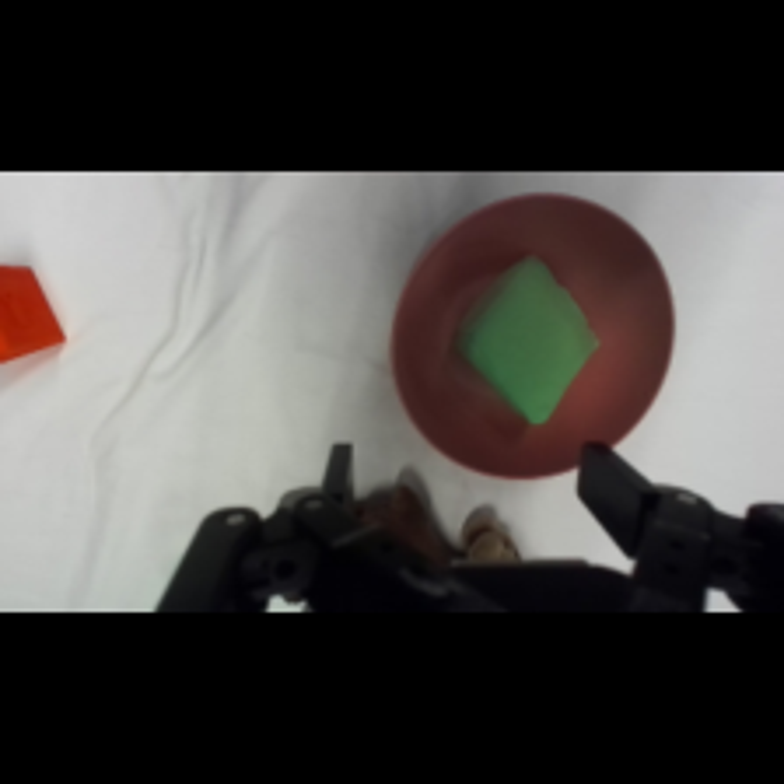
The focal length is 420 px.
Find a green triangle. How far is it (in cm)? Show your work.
Position in the image: (530, 341)
Opposite edges: (491, 298), (573, 380)
Span in pixels = √((573 − 491)² + (380 − 298)²) = 116 px
Real span ≈ 7.8 cm
Depth = focal length × real span ÷ span in pixels = 420 × 7.8 ÷ 116 = 28.2 cm
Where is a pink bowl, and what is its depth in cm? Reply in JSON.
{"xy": [435, 400], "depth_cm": 30.0}
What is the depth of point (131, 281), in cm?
29.8
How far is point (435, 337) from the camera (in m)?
0.31
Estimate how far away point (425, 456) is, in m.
0.33
